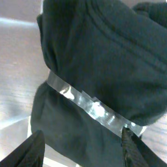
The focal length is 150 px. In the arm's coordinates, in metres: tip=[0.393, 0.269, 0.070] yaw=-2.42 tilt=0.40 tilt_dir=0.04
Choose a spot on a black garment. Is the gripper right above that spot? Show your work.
Black garment: at (115, 60)
Going straight down, the gripper lands at: (87, 119)
Gap right in the image ≈ 0.020 m
Gap up in the image ≈ 0.048 m
Image right, in the arm's axes = (cos(yaw), sin(yaw)) = (cos(-2.42), sin(-2.42)) = (-0.751, -0.661)
Image up, in the arm's axes = (-sin(yaw), cos(yaw)) = (0.661, -0.751)
Move = gap right × image right + gap up × image up = 0.020 × (-0.751, -0.661) + 0.048 × (0.661, -0.751) = (0.017, -0.049) m
New position = tip + move = (0.393, 0.269) + (0.017, -0.049) = (0.410, 0.220) m
Distance to move = √(0.017² + (-0.049)²) = 0.052 m
Lined up (within 0.02 m)? 0.052 ≥ 0.02, so no
